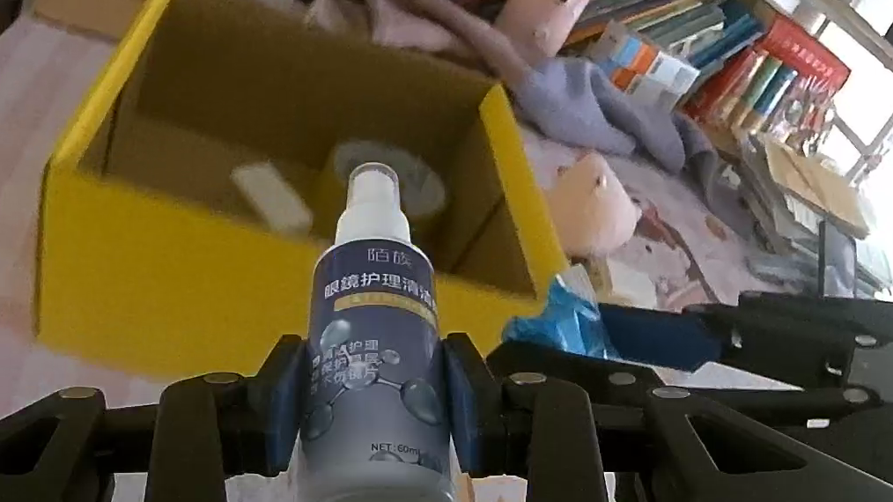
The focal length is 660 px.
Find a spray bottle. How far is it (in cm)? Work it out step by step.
Position in the image: (376, 358)
Edge pixels: (305, 350), (438, 344)
Span in the image = √((438 − 305)² + (350 − 344)²) = 133 px
Actual span ≈ 2.8 cm
Depth = focal length × actual span / span in the image = 660 × 2.8 / 133 = 13.9 cm
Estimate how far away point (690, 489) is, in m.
0.065
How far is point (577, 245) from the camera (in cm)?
52.9
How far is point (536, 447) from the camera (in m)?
0.080
